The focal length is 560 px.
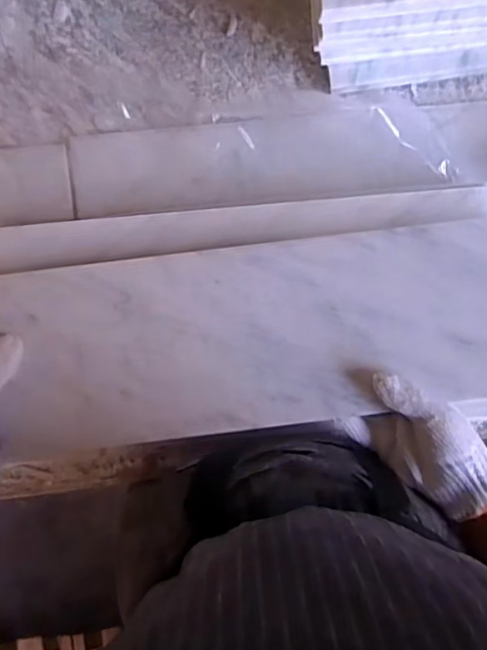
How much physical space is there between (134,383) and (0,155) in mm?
265

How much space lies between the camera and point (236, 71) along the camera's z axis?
1.755ft

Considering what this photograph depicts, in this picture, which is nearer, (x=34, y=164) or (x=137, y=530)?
(x=137, y=530)

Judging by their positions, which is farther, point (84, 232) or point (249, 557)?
point (84, 232)

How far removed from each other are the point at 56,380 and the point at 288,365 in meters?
0.188

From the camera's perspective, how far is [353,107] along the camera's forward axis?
53.0 cm

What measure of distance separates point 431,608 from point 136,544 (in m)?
0.300

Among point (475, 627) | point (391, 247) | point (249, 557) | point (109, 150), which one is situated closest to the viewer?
point (475, 627)

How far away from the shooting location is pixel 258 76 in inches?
21.09

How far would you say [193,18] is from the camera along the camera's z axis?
532mm

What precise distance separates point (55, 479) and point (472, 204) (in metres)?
0.492

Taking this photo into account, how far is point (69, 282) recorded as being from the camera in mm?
473

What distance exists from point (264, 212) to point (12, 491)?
38.3cm

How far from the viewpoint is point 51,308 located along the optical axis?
18.51 inches

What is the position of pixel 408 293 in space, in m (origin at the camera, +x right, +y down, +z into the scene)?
(0.136, -0.026, 0.455)

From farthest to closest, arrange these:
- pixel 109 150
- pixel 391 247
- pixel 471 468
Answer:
pixel 109 150, pixel 391 247, pixel 471 468

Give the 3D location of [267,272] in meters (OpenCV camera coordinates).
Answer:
(0.020, -0.044, 0.467)

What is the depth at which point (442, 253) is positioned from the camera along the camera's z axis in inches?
18.16

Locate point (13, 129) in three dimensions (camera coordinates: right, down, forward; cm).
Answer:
(-21.5, -18.3, 53.9)

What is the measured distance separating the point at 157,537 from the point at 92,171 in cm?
33.7

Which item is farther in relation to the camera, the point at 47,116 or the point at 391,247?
the point at 47,116

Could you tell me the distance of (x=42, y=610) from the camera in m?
1.455

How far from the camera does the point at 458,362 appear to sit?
1.465 ft
